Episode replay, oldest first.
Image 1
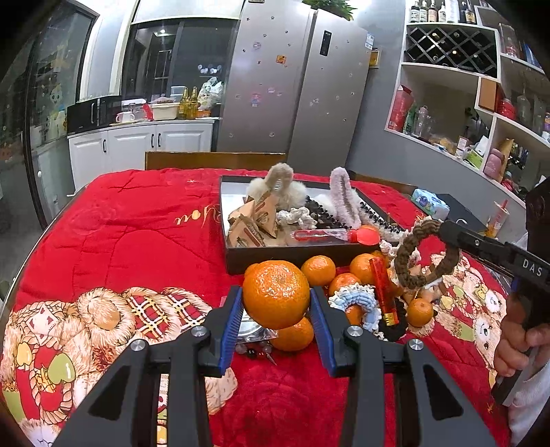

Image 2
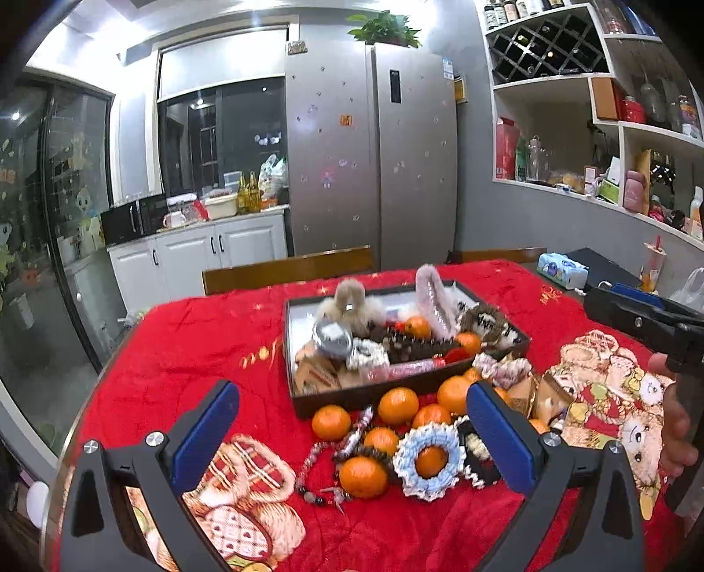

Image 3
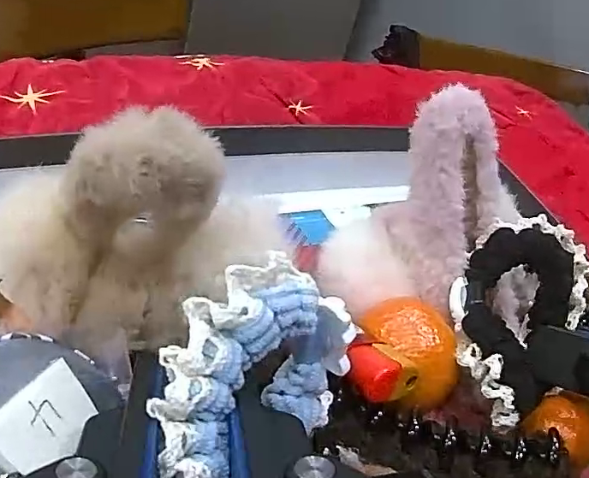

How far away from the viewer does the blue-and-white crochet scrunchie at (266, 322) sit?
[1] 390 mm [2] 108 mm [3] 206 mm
2
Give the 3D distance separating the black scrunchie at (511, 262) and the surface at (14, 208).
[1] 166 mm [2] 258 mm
1
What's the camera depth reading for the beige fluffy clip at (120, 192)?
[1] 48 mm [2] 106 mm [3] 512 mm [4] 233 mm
2
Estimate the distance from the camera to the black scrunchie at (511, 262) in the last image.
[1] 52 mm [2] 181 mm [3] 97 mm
2
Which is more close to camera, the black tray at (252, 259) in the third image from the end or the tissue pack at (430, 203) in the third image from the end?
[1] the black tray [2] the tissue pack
1
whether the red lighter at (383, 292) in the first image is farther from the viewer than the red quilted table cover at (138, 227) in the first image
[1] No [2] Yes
1
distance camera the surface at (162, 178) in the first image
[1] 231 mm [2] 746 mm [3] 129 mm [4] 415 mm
4
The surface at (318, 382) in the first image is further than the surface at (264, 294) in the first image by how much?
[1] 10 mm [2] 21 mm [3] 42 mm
3
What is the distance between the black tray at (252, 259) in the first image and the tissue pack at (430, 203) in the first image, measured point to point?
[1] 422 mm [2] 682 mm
2
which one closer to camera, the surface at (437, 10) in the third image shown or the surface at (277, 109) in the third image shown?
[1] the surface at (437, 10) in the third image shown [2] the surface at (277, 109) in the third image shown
2
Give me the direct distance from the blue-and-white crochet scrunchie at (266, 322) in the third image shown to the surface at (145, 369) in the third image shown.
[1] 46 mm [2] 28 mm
2
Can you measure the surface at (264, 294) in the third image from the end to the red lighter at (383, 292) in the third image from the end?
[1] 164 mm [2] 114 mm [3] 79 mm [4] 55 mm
1
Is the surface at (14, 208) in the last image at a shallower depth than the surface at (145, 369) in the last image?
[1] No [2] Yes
1
